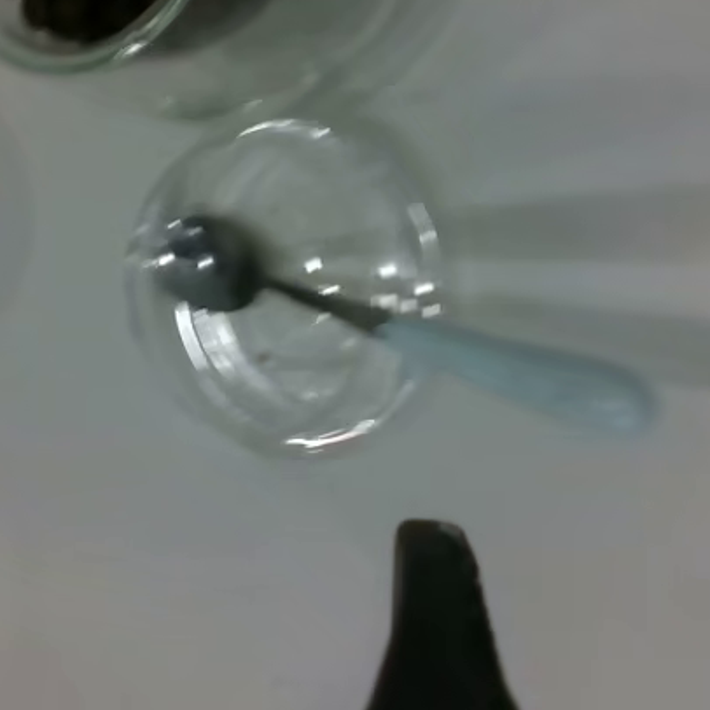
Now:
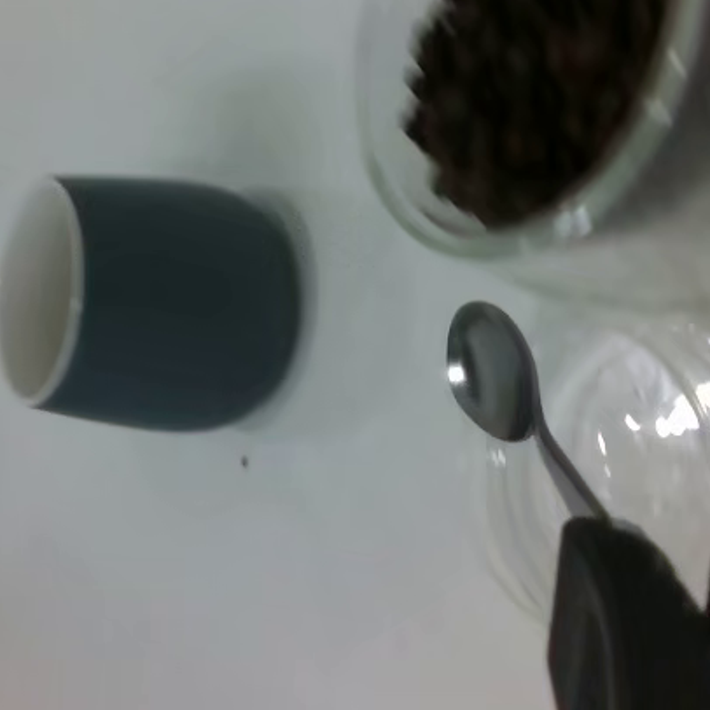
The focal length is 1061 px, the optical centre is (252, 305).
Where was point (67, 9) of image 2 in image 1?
out of view
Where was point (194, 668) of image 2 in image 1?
out of view
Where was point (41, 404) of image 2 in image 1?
out of view
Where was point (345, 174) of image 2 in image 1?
out of view
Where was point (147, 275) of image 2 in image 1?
out of view
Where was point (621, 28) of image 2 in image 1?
out of view
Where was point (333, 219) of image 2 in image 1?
out of view
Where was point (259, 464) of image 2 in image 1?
out of view
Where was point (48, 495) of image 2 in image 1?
out of view
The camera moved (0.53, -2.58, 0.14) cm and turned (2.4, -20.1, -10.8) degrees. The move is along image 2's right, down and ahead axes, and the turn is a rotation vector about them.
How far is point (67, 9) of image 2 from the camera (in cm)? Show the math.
In image 1: out of view, so can't triangulate
Estimated depth ≈ 59.9 cm
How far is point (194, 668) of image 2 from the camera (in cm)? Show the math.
In image 1: out of view, so can't triangulate
Estimated depth ≈ 43.4 cm
